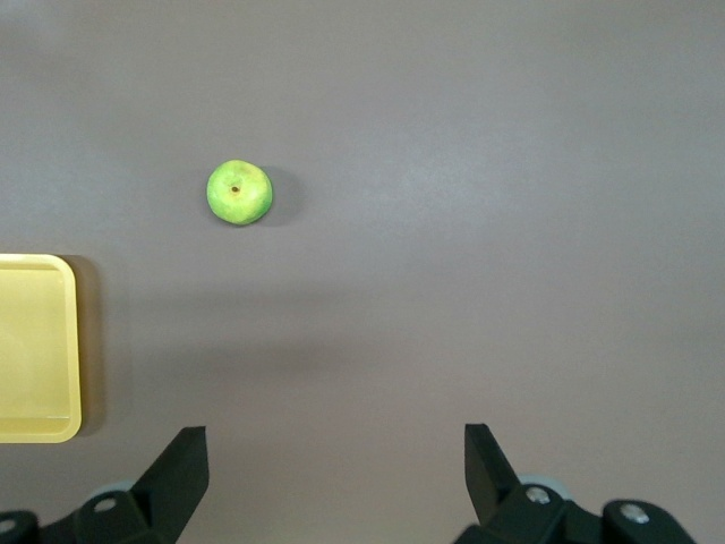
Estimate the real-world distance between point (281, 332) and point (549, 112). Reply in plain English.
~19.0 in
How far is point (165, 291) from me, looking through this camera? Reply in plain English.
Looks like 24.3 in.
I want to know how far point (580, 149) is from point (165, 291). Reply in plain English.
Close to 24.2 in.
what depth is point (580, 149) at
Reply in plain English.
23.9 in.
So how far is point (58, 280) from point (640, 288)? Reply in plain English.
32.6 in
